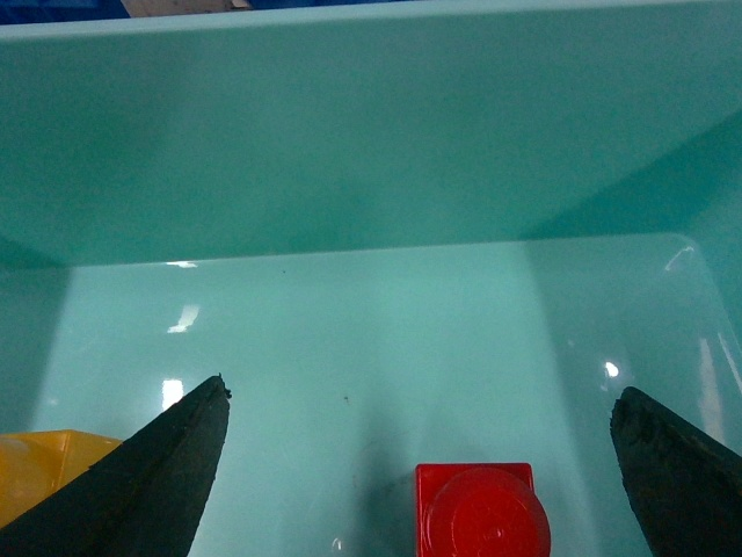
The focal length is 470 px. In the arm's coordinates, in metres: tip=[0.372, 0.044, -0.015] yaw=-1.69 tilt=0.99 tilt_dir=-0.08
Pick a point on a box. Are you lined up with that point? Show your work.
Box: at (349, 174)
Where the gripper would land, going straight down: (413, 443)
Gap right in the image ≈ -0.020 m
Gap up in the image ≈ 0.076 m
Image right, in the arm's axes = (cos(yaw), sin(yaw)) = (cos(-1.69), sin(-1.69)) = (-0.119, -0.993)
Image up, in the arm's axes = (-sin(yaw), cos(yaw)) = (0.993, -0.119)
Move = gap right · image right + gap up · image up = -0.020 · (-0.119, -0.993) + 0.076 · (0.993, -0.119) = (0.078, 0.011) m
Goal = tip + move = (0.372, 0.044) + (0.078, 0.011) = (0.450, 0.055) m
Distance to move = √(0.078² + 0.011²) = 0.079 m
Lined up (within 0.02 m)? 0.079 ≥ 0.02, so no
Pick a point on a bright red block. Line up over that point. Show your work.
Bright red block: at (481, 513)
Where the gripper would land, going straight down: (413, 443)
Gap right in the image ≈ 0.013 m
Gap up in the image ≈ -0.024 m
Image right, in the arm's axes = (cos(yaw), sin(yaw)) = (cos(-1.69), sin(-1.69)) = (-0.119, -0.993)
Image up, in the arm's axes = (-sin(yaw), cos(yaw)) = (0.993, -0.119)
Move = gap right · image right + gap up · image up = 0.013 · (-0.119, -0.993) + (-0.024) · (0.993, -0.119) = (-0.025, -0.010) m
Goal = tip + move = (0.372, 0.044) + (-0.025, -0.010) = (0.347, 0.034) m
Distance to move = √((-0.025)² + (-0.010)²) = 0.027 m
Lined up to begin with (within 0.02 m)? 0.027 ≥ 0.02, so no
